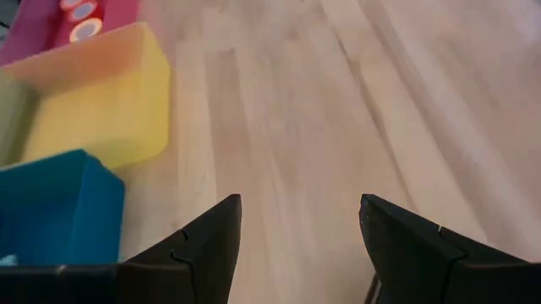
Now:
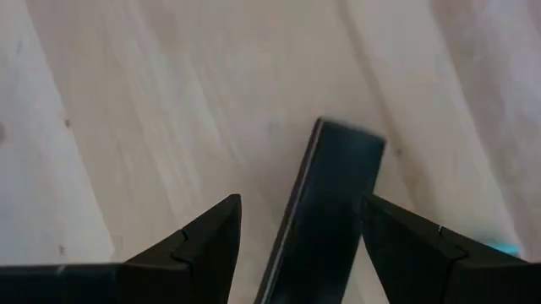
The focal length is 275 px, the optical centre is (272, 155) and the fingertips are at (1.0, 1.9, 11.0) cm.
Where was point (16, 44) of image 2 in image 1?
[201, 178]
